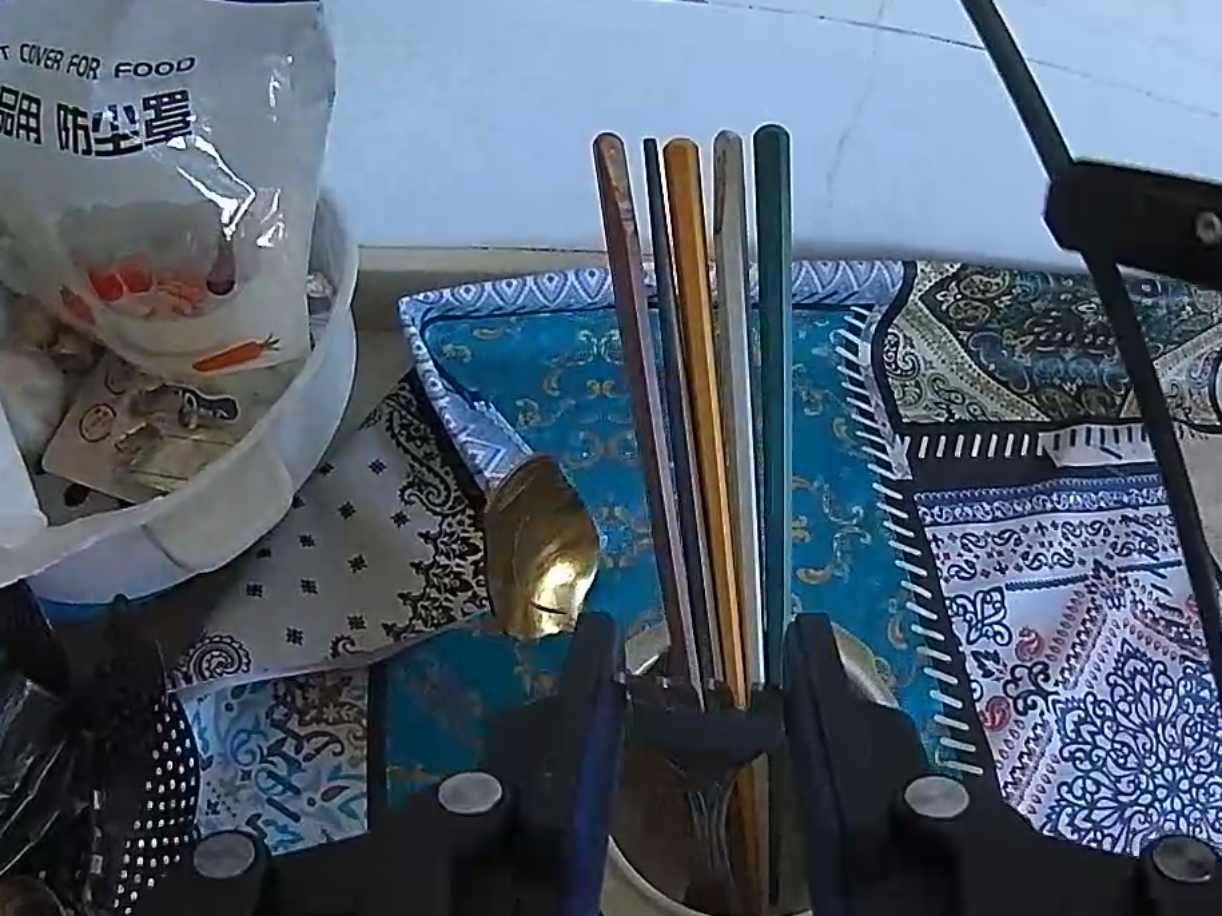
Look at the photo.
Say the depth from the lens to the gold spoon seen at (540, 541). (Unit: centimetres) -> 16.7 centimetres
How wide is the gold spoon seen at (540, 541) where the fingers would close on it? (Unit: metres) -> 0.024 metres
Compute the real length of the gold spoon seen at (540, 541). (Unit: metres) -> 0.039 metres
